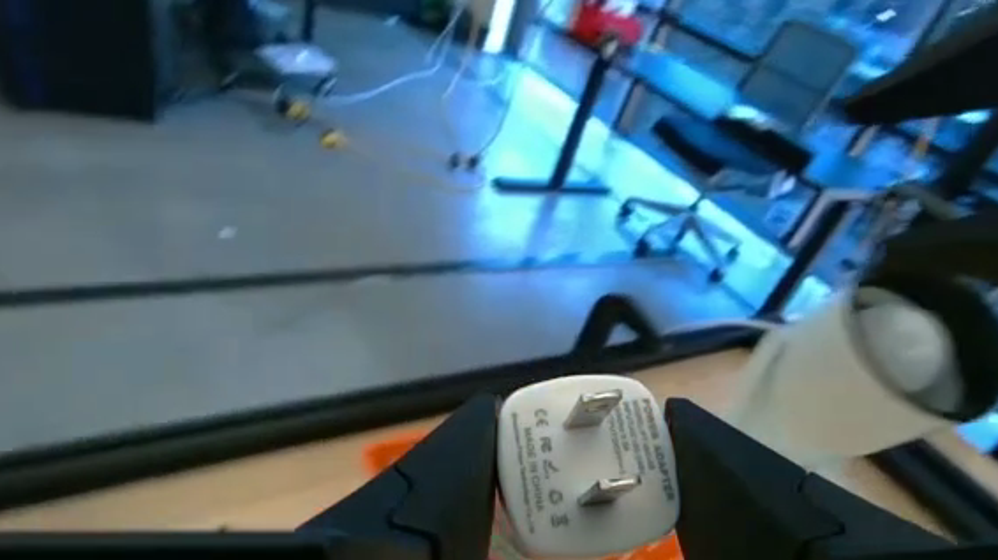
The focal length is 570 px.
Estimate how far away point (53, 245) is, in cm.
159.8
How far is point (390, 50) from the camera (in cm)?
408.1
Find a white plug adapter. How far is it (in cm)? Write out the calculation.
Pixel: (584, 467)
Endpoints: (573, 375), (599, 557)
Apparent span = √((599 − 573)² + (557 − 375)²) = 184 px
Actual span ≈ 2.9 cm
Depth = focal length × actual span ÷ apparent span = 570 × 2.9 ÷ 184 = 9.0 cm
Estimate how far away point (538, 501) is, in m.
0.088
